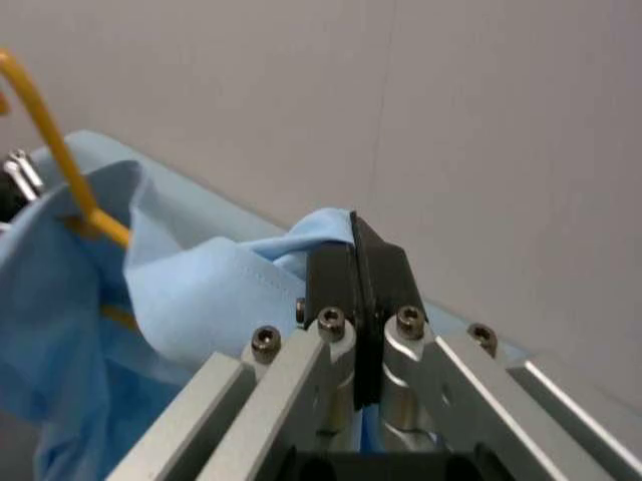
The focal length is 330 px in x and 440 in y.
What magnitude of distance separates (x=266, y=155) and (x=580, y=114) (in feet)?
2.131

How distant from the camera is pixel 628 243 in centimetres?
47.0

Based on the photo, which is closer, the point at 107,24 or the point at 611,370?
the point at 611,370

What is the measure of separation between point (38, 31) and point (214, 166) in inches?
35.50

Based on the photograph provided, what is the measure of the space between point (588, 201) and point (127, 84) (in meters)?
1.371

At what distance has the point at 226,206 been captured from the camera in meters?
0.882

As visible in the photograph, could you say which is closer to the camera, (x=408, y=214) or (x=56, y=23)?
(x=408, y=214)

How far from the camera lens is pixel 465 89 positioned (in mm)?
556

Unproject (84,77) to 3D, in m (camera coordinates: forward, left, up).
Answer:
(1.330, 0.968, 0.506)

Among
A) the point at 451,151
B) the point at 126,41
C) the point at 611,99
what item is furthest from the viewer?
the point at 126,41

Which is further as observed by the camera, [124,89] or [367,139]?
[124,89]

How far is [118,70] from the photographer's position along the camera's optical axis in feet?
3.936

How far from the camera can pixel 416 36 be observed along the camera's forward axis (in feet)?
1.914

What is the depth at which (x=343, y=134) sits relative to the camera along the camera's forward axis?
2.335 feet

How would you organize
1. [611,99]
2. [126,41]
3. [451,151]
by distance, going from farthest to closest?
[126,41]
[451,151]
[611,99]

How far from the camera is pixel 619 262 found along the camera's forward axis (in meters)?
0.480

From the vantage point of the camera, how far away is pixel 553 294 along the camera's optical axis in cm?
53.8

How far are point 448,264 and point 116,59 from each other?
1263 millimetres

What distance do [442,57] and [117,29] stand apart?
3.742 feet

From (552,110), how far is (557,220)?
5.14 inches

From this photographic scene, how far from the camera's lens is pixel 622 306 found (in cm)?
48.8

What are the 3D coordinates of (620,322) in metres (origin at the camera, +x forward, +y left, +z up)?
(0.493, -0.466, -0.095)

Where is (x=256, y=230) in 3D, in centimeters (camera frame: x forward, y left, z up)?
(79.9, 15.2, 1.8)
